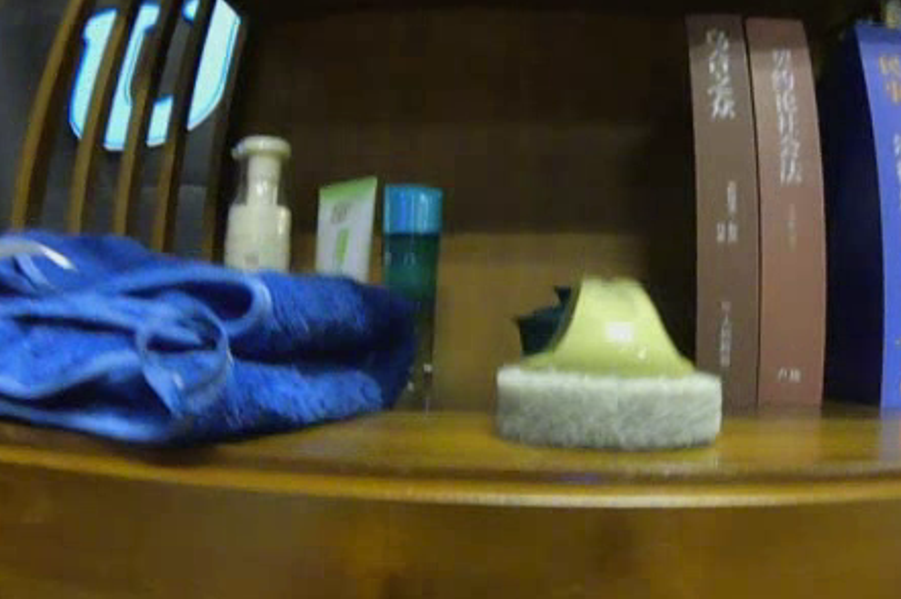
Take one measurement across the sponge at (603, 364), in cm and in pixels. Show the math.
Real size ≈ 5.7 cm
Opposite edges: (508, 364), (690, 364)
Size in pixels = 690 - 508 = 182 px
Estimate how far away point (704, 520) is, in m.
0.152
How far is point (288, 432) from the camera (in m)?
0.199
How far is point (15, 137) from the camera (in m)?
0.748
